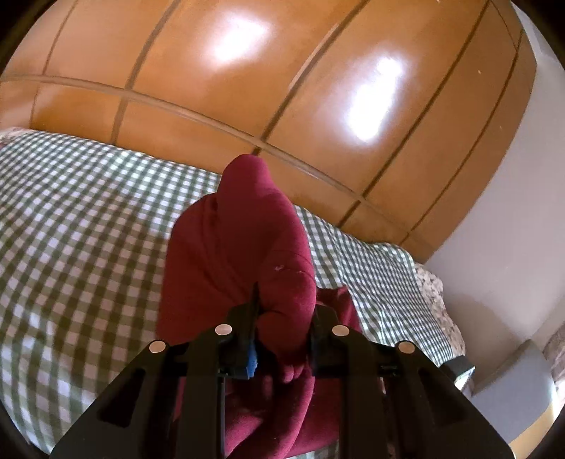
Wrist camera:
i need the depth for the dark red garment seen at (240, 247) ~12.5 cm
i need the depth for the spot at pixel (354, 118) ~52.8 cm
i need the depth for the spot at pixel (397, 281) ~71.9 cm
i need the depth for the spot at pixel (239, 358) ~6.5 cm
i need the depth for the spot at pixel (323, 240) ~58.0 cm
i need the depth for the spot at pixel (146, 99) ~36.7 cm
